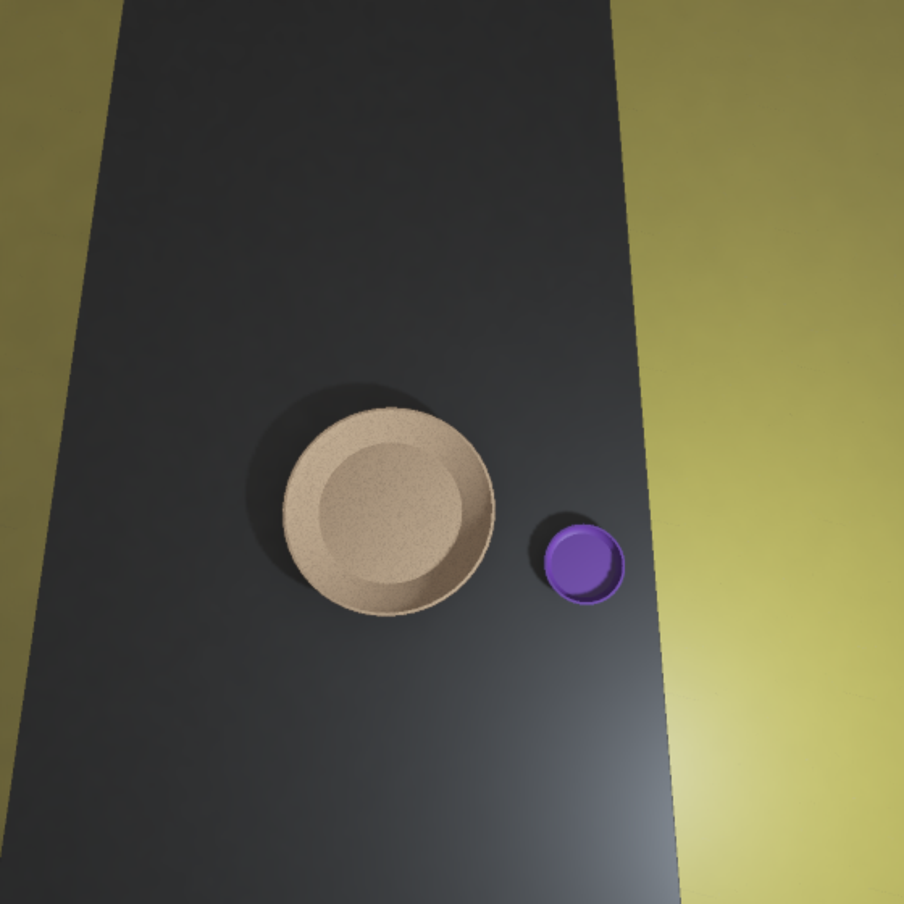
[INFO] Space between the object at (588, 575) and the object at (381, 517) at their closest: 72 mm
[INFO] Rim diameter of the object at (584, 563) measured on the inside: 95 mm
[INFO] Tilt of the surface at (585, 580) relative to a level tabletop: 0°
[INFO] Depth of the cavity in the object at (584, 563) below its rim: 12 mm
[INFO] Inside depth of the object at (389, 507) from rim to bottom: 22 mm
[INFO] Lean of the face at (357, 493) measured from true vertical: 90°
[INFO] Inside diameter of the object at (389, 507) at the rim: 260 mm
